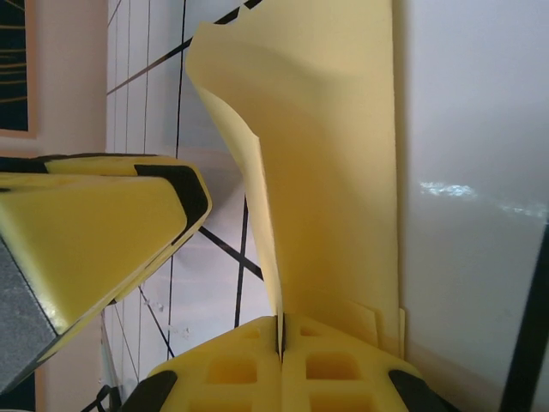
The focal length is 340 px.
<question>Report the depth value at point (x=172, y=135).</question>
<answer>Point (x=172, y=135) sits about 22.3 cm away.</answer>
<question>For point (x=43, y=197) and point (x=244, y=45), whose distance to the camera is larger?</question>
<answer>Point (x=244, y=45) is further.</answer>
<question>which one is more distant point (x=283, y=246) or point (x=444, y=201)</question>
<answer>Point (x=283, y=246), it's more distant.</answer>
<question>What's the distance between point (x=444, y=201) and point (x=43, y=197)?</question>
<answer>Estimated: 8.3 cm.</answer>
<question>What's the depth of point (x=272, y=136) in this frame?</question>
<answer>Roughly 10.8 cm from the viewpoint.</answer>
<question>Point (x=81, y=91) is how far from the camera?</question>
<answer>55.3 cm from the camera.</answer>
